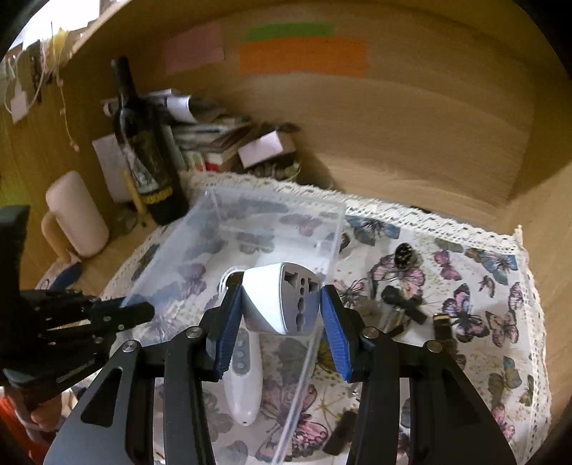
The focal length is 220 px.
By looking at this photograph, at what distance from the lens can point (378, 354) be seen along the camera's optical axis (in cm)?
6.4

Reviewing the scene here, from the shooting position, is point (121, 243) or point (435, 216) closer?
point (435, 216)

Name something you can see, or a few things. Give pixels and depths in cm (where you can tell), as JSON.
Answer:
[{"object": "cloth", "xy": [483, 286]}, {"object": "white travel plug adapter", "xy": [282, 300], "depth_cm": 10.3}]

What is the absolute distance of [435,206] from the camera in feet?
1.087

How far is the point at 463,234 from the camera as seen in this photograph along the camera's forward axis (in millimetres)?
257

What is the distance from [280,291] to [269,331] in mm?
23

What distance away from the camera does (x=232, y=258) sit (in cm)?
27.2

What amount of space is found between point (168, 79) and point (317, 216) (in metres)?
0.432

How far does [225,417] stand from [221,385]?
0.032m

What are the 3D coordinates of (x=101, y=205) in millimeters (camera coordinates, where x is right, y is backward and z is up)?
(-356, -332, 64)

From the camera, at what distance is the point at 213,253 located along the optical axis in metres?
0.279

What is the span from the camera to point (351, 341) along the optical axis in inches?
2.80

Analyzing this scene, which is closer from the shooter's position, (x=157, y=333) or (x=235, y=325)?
(x=235, y=325)

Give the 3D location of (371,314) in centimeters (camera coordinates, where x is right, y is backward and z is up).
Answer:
(9.6, -20.8, -8.1)

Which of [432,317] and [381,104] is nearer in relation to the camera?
[432,317]

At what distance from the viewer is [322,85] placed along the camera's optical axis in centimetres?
27.8

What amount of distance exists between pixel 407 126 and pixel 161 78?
0.495 metres

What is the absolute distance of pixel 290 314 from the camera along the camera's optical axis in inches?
4.12
